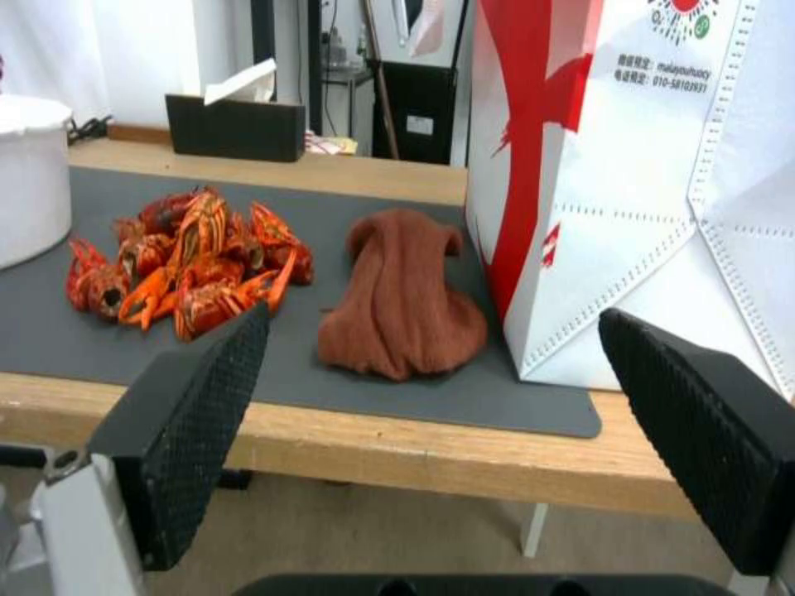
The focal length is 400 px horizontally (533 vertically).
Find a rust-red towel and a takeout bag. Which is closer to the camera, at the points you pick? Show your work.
Rust-red towel: at (402, 299), depth: about 28.8 cm
Takeout bag: at (630, 182), depth: about 24.7 cm
Comparison: 24.7 < 28.8
Closer to the camera: takeout bag
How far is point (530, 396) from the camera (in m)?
0.283
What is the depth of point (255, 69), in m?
0.735
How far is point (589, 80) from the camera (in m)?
0.226
